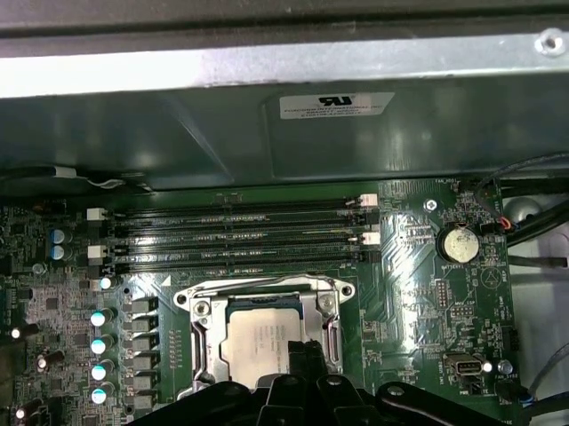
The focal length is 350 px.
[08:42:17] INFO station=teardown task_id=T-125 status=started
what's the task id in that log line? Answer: the task id is T-125.
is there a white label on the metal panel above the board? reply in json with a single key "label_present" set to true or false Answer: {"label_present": true}
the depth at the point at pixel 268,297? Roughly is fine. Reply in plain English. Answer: From the lens, the point at pixel 268,297 is about 8 inches away.
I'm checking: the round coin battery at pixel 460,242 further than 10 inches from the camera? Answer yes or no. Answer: no
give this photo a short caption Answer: gripper over an open computer's motherboard
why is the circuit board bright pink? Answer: it's not pink, it's green
